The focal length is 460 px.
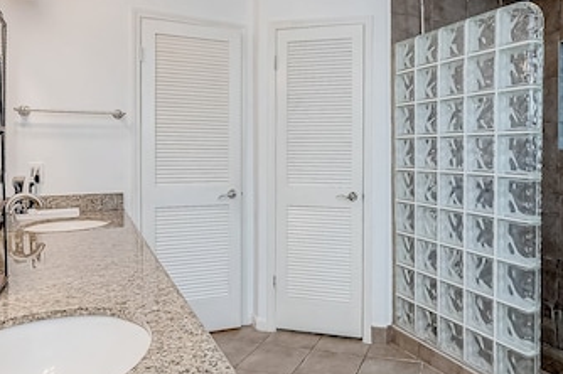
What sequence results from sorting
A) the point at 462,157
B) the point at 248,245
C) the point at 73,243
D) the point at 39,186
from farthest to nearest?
1. the point at 248,245
2. the point at 39,186
3. the point at 462,157
4. the point at 73,243

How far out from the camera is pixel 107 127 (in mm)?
2755

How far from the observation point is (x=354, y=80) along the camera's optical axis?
272 cm

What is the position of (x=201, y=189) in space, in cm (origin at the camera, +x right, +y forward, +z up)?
(-48, 295, -1)

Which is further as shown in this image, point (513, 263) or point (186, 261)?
point (186, 261)

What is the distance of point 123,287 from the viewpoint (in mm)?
1142

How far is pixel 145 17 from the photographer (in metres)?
2.76

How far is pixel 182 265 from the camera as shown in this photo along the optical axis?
2945 mm

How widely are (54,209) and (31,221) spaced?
0.21 metres

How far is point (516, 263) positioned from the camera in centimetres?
189

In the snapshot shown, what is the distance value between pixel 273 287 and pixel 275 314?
0.56 feet

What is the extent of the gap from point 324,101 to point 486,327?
153 centimetres

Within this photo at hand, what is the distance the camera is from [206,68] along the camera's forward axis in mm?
2903

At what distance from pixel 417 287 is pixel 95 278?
1855mm

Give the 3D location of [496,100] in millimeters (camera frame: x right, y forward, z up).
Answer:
(949, 1922, 383)

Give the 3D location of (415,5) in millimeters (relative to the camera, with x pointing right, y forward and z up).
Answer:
(824, 2691, 1110)

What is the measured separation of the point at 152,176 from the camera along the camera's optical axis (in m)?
2.85

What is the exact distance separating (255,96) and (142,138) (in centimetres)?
73

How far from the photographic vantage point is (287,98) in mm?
2870

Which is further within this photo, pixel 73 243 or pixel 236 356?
pixel 236 356

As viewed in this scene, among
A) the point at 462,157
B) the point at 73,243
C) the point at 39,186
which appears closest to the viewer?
the point at 73,243

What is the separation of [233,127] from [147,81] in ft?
1.87

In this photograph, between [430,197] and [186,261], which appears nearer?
[430,197]
